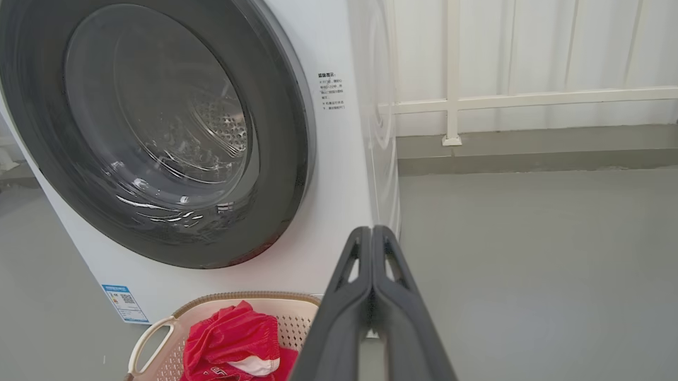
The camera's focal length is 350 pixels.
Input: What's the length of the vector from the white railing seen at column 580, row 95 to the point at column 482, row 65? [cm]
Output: 33.9
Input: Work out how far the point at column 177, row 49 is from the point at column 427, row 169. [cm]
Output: 89.7
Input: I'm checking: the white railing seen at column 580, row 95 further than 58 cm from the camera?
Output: yes
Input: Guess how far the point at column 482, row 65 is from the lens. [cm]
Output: 114.8
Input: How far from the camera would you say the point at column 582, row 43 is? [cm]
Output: 107.0
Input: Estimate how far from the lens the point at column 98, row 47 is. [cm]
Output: 49.6
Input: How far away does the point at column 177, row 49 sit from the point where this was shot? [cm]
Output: 48.1
